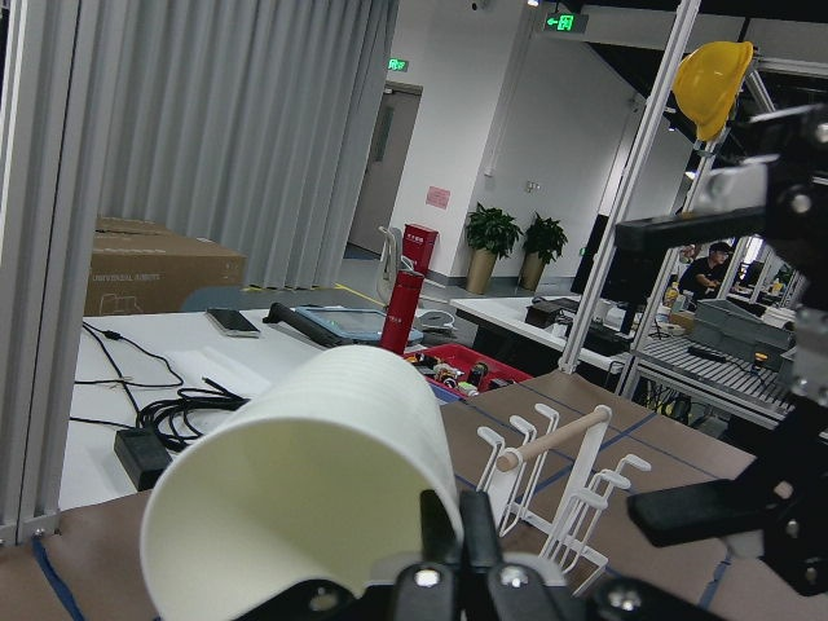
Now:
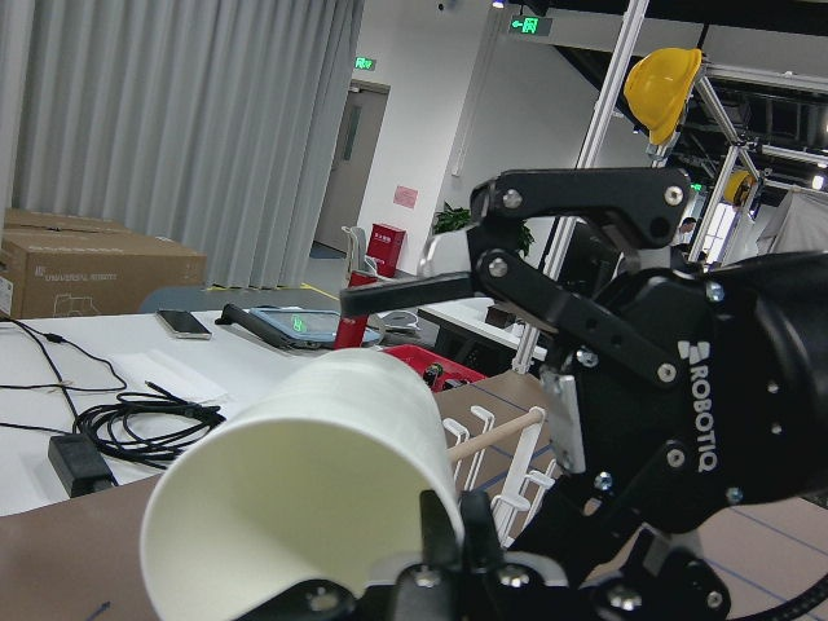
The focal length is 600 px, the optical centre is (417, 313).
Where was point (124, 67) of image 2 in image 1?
[166, 72]
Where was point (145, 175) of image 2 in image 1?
[185, 177]
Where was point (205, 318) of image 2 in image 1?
[252, 317]
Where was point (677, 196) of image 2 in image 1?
moved
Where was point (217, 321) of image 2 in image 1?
[265, 320]
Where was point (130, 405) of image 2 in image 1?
[188, 401]
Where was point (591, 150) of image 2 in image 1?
[643, 146]
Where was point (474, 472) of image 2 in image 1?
[537, 470]
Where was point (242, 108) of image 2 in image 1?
[279, 110]
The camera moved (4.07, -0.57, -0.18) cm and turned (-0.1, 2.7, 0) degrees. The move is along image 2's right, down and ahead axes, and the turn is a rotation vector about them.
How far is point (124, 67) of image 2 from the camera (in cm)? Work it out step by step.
Match in image 1: (166, 72)
Lens distortion: small
Without the rotation = (166, 72) rotated by (0.1, -2.7, 0) degrees = (132, 66)
Parallax in x = 132 − 124 = 8 px, too small to triangulate
Depth ≈ 338.1 cm
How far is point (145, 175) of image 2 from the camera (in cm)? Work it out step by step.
Match in image 1: (185, 177)
Lens distortion: small
Without the rotation = (185, 177) rotated by (0.1, -2.7, 0) degrees = (152, 173)
Parallax in x = 152 − 145 = 7 px, too small to triangulate
Depth ≈ 367.0 cm
